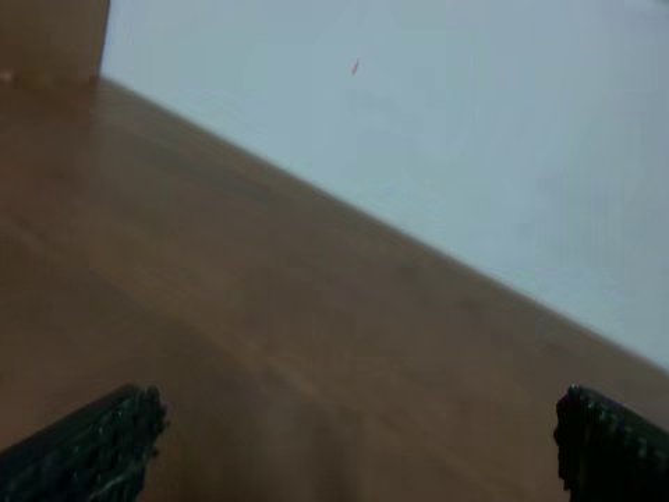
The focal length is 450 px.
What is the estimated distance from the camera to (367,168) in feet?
2.00

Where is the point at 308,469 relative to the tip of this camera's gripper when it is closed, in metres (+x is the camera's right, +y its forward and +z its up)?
(-0.020, 0.182, -0.100)

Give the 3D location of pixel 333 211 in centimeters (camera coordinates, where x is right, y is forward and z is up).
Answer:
(0.0, 59.8, 5.2)

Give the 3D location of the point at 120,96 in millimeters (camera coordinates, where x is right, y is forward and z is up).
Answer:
(-293, 637, 212)

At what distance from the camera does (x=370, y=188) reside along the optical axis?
2.037 ft

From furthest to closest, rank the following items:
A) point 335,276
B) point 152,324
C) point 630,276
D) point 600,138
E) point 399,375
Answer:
point 630,276 > point 600,138 > point 335,276 > point 399,375 > point 152,324

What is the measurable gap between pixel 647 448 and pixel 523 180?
1.769 ft

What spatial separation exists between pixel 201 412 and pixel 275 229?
0.25m

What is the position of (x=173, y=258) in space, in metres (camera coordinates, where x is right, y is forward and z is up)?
(-0.137, 0.394, -0.007)

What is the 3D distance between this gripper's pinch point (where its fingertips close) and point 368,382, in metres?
0.27

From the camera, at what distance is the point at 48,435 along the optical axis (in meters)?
0.07

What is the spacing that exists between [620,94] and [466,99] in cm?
17.2

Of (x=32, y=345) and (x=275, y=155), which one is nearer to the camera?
(x=32, y=345)

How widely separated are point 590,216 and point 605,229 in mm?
25

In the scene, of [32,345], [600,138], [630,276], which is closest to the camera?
[32,345]

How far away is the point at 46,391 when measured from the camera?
259 mm

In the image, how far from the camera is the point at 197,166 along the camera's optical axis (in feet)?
1.82

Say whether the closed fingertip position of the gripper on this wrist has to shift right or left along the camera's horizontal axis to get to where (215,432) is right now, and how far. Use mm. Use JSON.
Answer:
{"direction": "left", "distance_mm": 76}

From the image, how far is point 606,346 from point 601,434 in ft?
1.96

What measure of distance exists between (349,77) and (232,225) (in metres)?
0.25

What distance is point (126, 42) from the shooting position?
64.4 cm

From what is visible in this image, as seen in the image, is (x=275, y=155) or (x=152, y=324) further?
(x=275, y=155)

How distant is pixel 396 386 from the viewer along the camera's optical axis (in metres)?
0.36

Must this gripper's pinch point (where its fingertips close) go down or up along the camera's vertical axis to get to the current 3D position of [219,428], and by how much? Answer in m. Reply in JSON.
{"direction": "down", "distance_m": 0.074}

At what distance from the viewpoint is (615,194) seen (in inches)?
20.95

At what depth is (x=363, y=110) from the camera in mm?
584
